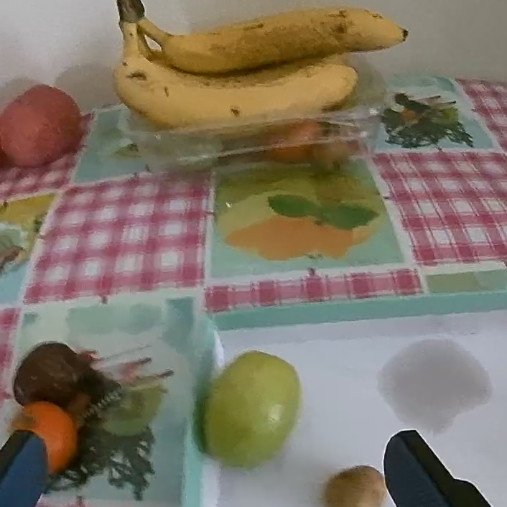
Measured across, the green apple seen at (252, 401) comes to 4 centimetres.
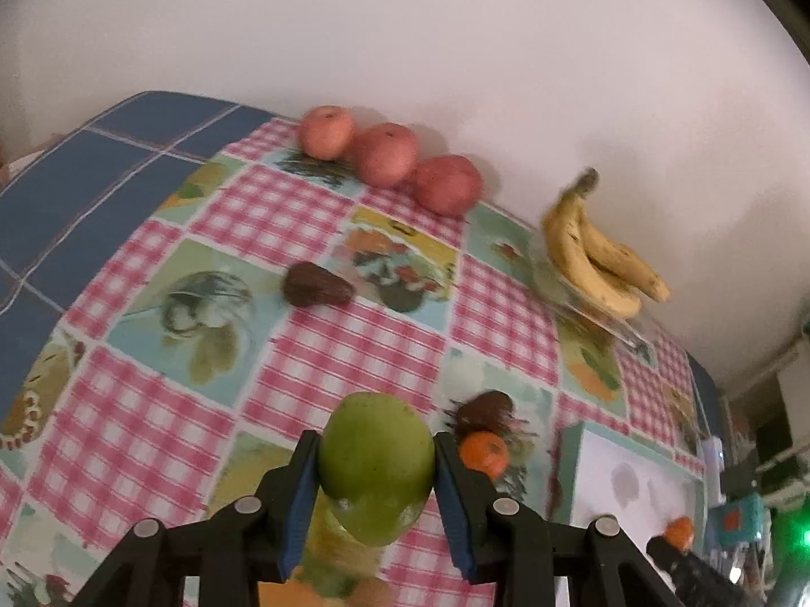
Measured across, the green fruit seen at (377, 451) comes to 3 centimetres.
